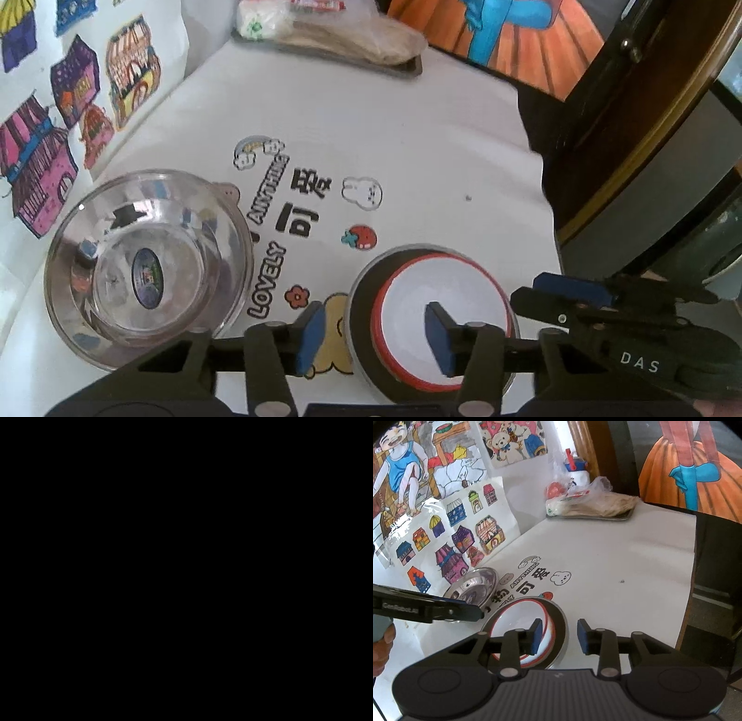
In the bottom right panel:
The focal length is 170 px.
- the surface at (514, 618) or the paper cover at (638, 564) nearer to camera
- the surface at (514, 618)
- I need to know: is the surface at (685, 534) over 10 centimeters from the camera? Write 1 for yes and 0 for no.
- 1
